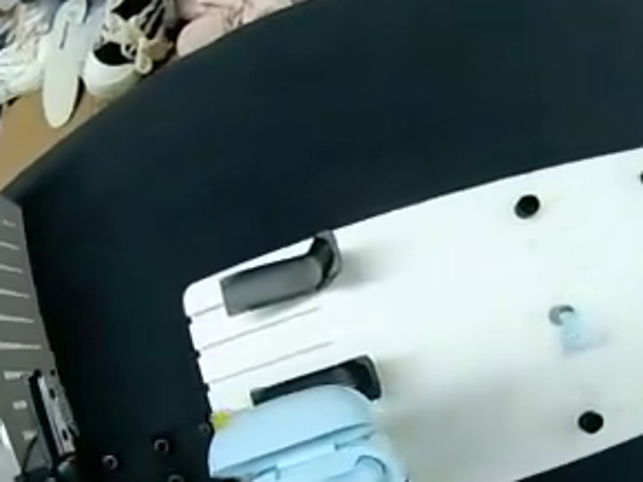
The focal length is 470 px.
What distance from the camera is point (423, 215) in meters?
0.24

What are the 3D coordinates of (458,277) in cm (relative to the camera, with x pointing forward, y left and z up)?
(23.4, -7.1, -1.8)

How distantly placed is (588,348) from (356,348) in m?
0.12

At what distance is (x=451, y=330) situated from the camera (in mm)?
229

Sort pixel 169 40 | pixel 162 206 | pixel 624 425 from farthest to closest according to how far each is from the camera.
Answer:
pixel 169 40 → pixel 162 206 → pixel 624 425

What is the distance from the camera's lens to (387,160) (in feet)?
0.87

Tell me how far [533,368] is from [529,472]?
0.188ft

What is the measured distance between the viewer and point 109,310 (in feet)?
0.97

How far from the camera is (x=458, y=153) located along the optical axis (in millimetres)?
256

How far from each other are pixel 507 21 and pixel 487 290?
183 mm

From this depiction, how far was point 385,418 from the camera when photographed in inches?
9.01

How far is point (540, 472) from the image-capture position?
203 mm

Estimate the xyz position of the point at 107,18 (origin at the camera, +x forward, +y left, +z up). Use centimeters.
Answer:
(55.7, 31.5, 32.1)

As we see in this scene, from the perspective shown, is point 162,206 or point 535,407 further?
point 162,206

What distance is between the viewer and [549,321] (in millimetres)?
218

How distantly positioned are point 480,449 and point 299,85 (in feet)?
0.80

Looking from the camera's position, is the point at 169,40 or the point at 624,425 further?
the point at 169,40

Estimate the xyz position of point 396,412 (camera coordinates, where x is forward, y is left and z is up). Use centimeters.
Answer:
(22.8, -3.8, -8.9)

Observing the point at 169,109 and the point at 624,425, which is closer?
the point at 624,425

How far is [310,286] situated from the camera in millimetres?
236

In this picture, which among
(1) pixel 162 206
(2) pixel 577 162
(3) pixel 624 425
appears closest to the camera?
(3) pixel 624 425
